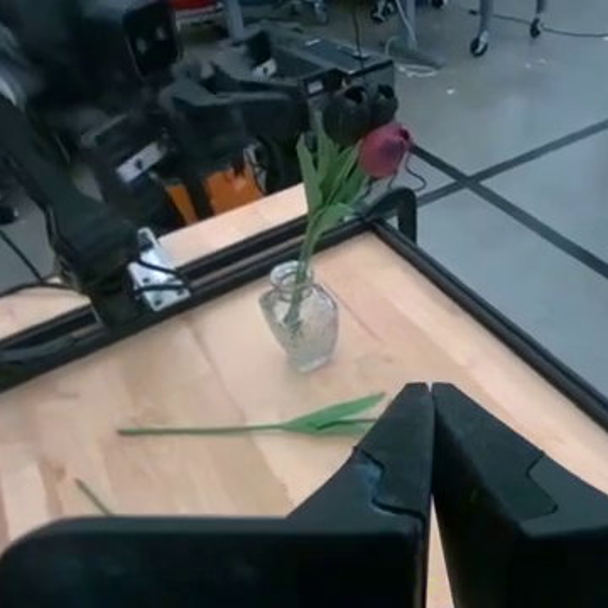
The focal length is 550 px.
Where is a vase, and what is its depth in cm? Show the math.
Pixel: (298, 304)
Edges: (273, 330), (332, 297)
Size in pixels = sqrt((332 - 273)**2 + (330 - 297)**2) = 68 px
Real size ~ 7.2 cm
Distance from the camera = focal length * real size / size in pixels = 550 * 7.2 / 68 = 58.2 cm
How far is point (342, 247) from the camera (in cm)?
81.0
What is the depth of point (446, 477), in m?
0.086
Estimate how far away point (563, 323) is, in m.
1.850
